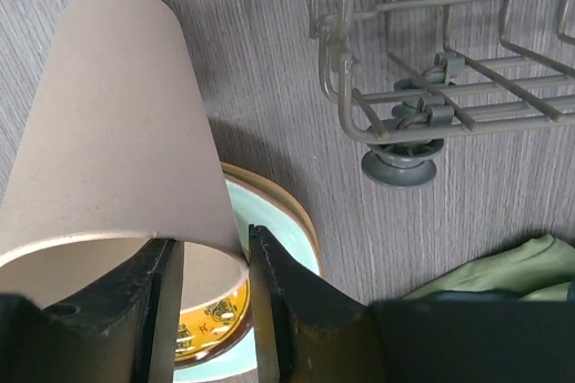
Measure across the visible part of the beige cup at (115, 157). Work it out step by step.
Physical size: about 7.0 cm
Opposite edges: (25, 130), (227, 191)
Size in pixels = sqrt((227 - 25)^2 + (191 - 130)^2) = 211 px
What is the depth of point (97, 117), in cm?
13.5
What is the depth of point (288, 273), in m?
0.09
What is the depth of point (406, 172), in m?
0.17
